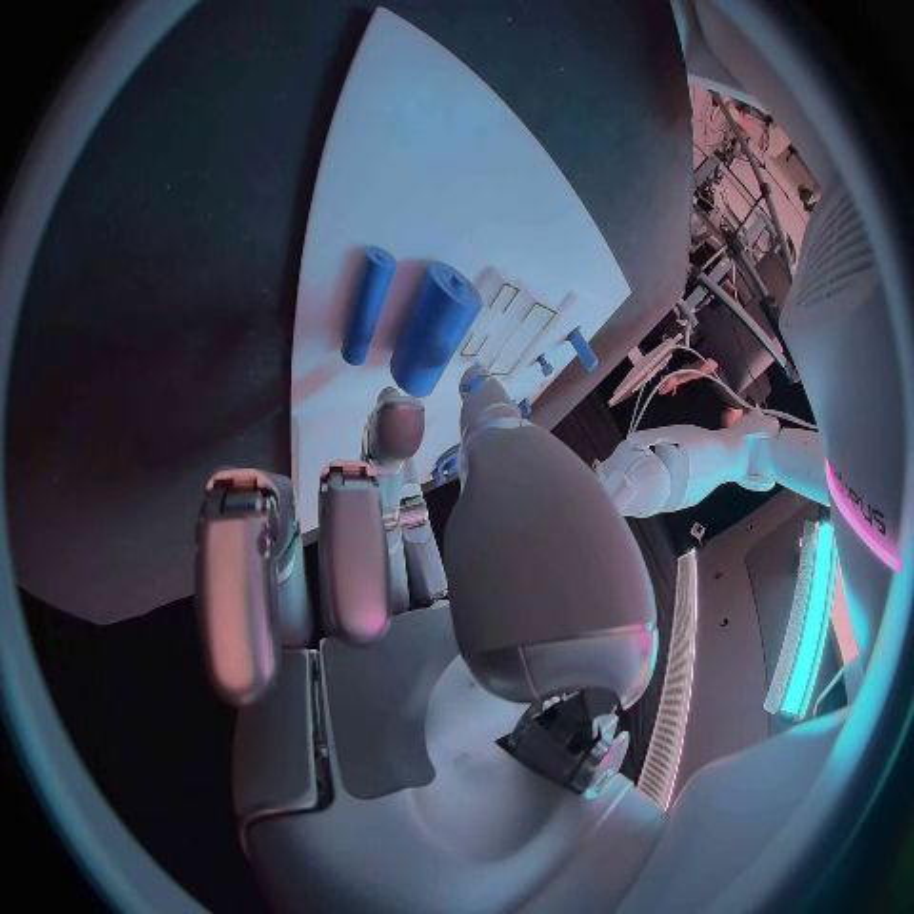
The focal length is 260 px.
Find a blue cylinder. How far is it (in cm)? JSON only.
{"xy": [446, 305], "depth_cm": 11.1}
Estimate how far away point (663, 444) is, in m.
0.337
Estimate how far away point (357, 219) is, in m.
0.085
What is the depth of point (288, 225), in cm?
7.3
